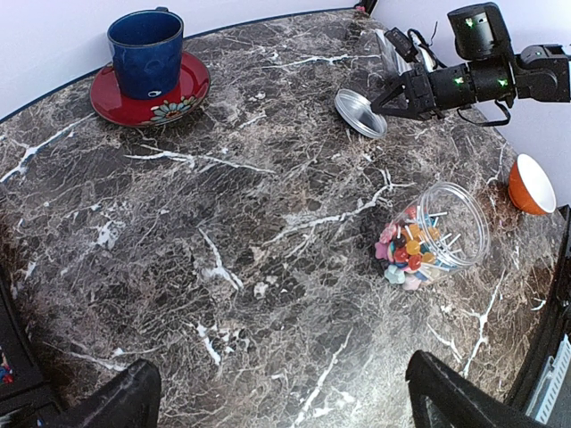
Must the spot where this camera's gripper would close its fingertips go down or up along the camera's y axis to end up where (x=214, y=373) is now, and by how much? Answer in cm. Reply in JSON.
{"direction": "down", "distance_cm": 8.2}

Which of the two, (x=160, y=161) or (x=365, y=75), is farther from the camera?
(x=365, y=75)

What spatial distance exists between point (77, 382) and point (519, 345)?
1.751 feet

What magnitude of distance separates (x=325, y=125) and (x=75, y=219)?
0.32 m

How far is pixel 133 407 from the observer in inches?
2.85

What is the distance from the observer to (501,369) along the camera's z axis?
0.29 m

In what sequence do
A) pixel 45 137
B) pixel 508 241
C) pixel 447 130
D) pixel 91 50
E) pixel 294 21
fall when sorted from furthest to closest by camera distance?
pixel 294 21 → pixel 447 130 → pixel 508 241 → pixel 91 50 → pixel 45 137

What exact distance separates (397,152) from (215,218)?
271mm

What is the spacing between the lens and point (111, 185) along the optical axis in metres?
0.29

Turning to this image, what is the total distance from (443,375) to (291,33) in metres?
0.56

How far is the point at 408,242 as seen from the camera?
0.908 ft

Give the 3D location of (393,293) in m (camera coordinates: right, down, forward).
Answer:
(0.125, 0.084, 0.308)

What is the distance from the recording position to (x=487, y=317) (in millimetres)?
322

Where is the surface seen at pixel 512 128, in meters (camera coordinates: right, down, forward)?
(0.548, -0.203, 0.550)

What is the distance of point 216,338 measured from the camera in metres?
0.25

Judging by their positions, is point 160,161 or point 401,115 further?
point 401,115

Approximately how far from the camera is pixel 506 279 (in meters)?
0.36

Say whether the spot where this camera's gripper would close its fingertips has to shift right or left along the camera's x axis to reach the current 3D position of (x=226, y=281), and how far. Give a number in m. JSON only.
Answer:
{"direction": "left", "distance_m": 0.050}

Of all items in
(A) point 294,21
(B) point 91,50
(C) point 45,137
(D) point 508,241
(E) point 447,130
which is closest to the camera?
(C) point 45,137

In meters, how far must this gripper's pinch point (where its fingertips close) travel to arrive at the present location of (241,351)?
0.17

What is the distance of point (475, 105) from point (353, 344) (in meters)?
0.58

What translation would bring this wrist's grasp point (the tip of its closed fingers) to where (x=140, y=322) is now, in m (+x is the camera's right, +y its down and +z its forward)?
(-0.124, 0.040, 0.149)

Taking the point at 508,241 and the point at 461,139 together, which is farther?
the point at 461,139

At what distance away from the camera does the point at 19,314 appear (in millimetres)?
209

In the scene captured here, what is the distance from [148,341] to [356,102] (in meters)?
0.41

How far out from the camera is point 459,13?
26.0 centimetres

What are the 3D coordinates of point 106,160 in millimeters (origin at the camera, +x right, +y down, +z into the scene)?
(-190, -61, 300)
